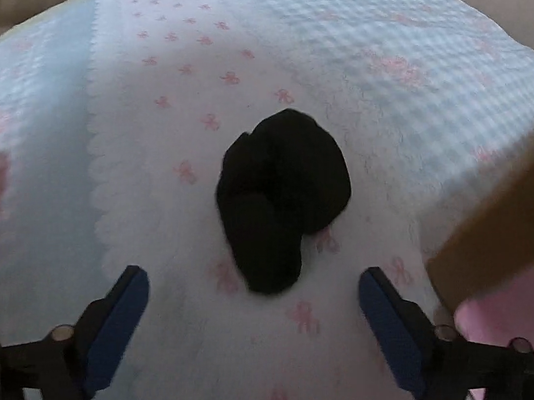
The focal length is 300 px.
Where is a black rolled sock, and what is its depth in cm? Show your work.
Position in the image: (279, 194)
Endpoints: (233, 258), (320, 126)
Apparent size = √((320 − 233)² + (258 − 126)²) = 158 px
Physical size ≈ 6.2 cm
Depth = focal length × physical size / apparent size = 300 × 6.2 / 158 = 11.8 cm
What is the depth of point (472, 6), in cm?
41.4
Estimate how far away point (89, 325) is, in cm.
7.0
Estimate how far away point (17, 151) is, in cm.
17.1
